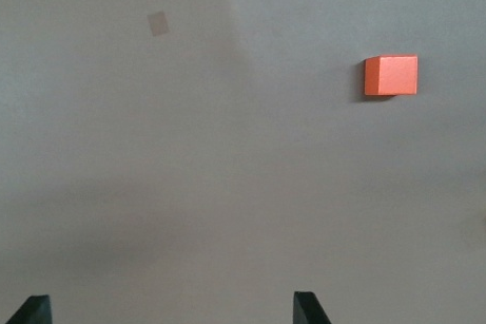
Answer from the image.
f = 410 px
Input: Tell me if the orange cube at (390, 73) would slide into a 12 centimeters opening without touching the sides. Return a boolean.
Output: True
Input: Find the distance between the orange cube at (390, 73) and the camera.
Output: Its depth is about 507 millimeters.
